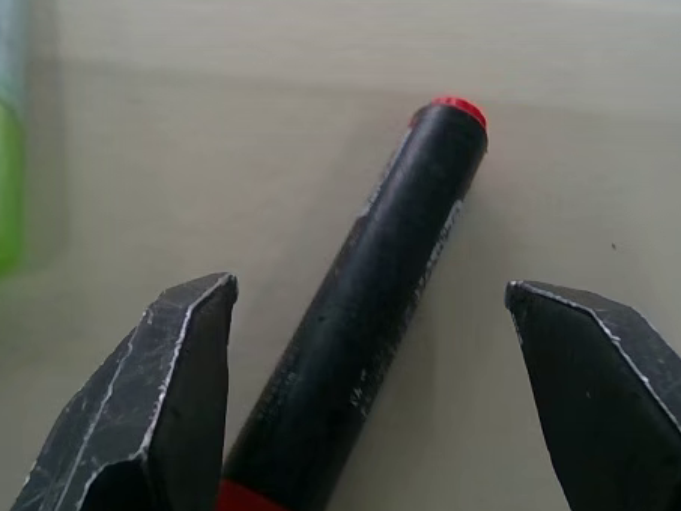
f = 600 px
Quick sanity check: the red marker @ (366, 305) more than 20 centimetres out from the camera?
No
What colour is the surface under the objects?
The surface is a pale beige or greyish colour.
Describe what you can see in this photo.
A marker with a dark barrel and red ends lies diagonally on a pale surface, between the two worn, dark fingers of an open gripper. Part of a blurry green object shows at the left edge.
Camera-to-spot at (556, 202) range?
14.5 centimetres
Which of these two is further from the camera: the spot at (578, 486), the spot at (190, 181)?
The spot at (190, 181)
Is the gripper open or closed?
The gripper is open, with a wide gap between its two fingers.
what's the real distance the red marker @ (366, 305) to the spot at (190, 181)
4.8 centimetres
